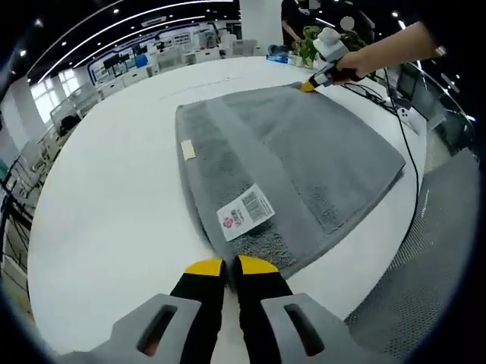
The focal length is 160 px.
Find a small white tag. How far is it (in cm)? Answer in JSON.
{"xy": [250, 210], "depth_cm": 13.1}
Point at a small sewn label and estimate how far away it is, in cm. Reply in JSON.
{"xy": [187, 149], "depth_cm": 20.5}
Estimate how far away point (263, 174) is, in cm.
17.3
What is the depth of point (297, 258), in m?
0.116
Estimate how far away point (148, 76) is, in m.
1.788
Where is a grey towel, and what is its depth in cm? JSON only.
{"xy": [323, 168], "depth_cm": 17.4}
